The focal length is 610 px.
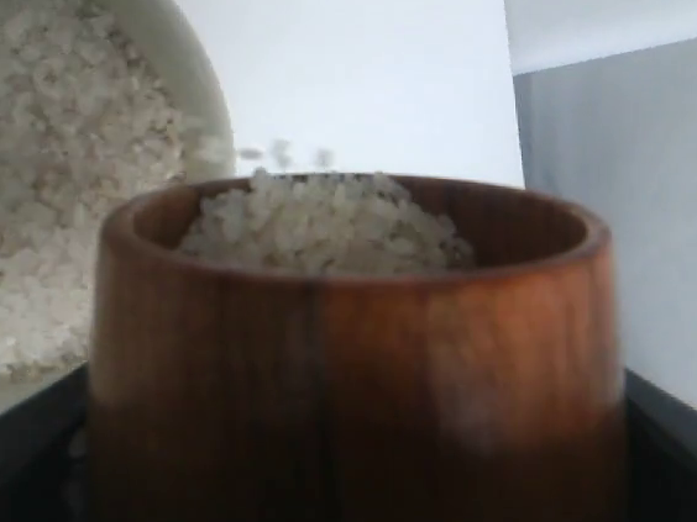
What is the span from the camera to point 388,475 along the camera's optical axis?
0.065 m

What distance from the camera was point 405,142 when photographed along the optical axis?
11.94 inches

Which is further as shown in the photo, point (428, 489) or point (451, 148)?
point (451, 148)

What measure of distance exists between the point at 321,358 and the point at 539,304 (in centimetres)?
2.5

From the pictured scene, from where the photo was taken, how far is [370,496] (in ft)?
0.212

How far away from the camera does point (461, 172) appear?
1.098ft

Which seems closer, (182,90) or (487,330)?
(487,330)

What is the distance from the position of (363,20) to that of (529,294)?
0.242 m

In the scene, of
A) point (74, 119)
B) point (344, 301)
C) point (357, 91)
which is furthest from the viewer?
point (357, 91)

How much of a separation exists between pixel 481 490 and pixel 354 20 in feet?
0.818

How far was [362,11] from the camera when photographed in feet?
0.917

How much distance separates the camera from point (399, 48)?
297 mm

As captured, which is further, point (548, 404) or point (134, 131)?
point (134, 131)

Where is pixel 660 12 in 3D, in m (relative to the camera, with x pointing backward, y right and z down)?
(-0.310, 0.159, -0.127)

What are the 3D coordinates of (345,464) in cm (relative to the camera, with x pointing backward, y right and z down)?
(-6.4, 0.0, 2.1)

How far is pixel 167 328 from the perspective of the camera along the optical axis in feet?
0.222

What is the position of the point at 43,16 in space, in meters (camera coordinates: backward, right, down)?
(-0.154, -0.078, -0.063)

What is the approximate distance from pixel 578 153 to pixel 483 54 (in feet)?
0.356

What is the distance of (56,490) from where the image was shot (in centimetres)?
8.3

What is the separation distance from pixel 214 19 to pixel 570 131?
26.7cm

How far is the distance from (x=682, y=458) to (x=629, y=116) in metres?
0.349

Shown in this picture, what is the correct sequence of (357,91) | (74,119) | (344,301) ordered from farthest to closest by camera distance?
(357,91)
(74,119)
(344,301)

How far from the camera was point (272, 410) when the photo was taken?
0.064 meters
